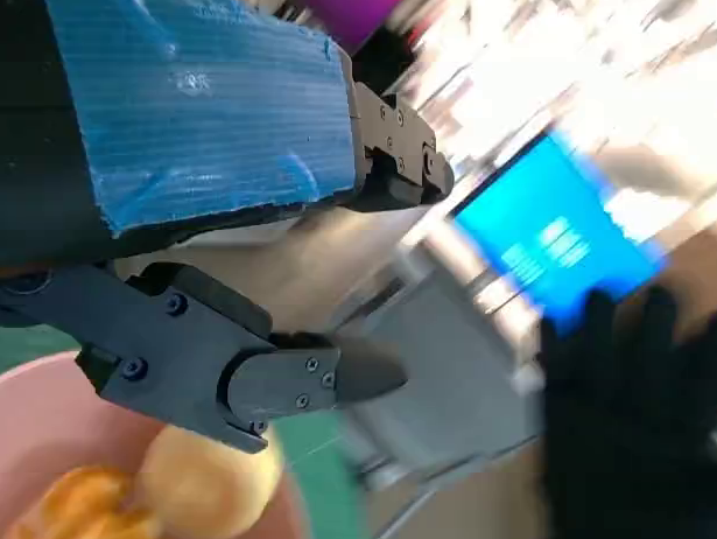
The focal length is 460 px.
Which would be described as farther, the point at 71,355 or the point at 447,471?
the point at 447,471

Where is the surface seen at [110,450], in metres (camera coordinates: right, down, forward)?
(-0.152, 0.111, 0.277)

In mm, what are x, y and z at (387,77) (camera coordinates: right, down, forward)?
(95, -624, 1484)

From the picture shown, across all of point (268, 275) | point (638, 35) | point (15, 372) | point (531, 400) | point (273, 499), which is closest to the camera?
point (15, 372)

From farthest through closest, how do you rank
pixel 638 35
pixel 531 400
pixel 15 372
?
pixel 638 35 → pixel 531 400 → pixel 15 372

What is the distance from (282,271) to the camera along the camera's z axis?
1865 millimetres

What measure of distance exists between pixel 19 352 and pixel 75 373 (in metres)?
0.122

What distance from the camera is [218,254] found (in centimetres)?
160.4

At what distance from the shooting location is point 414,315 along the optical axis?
107.0 centimetres

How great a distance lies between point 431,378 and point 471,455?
0.208 meters

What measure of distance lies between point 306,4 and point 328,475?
1200 millimetres

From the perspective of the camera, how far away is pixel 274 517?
287mm

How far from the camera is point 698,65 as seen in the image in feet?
10.761

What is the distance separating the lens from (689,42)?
127.85 inches

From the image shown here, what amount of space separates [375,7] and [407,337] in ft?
2.773

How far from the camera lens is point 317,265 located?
2141 millimetres

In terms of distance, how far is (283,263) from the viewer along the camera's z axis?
1.920 m

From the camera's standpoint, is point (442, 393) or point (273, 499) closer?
point (273, 499)

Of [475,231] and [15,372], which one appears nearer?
[15,372]

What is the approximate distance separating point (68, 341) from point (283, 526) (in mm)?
213

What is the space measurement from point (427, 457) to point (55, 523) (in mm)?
1020

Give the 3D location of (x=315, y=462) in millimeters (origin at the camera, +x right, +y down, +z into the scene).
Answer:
(-44, 198, 468)

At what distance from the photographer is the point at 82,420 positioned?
25.4 cm
